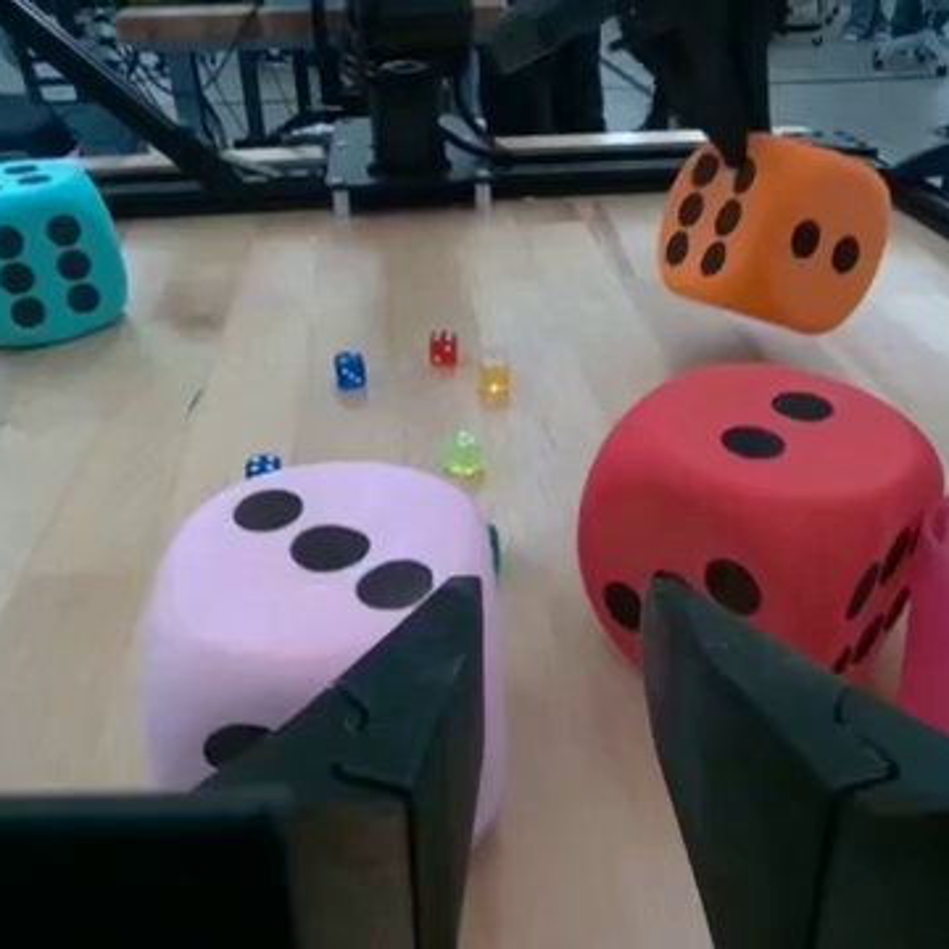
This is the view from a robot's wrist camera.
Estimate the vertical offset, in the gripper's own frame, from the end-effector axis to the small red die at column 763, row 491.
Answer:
Down: 2.4 cm
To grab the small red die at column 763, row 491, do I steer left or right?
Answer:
Right
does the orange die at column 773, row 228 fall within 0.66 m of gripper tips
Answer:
Yes
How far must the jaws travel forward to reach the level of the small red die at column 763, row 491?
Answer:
Around 10.2 cm
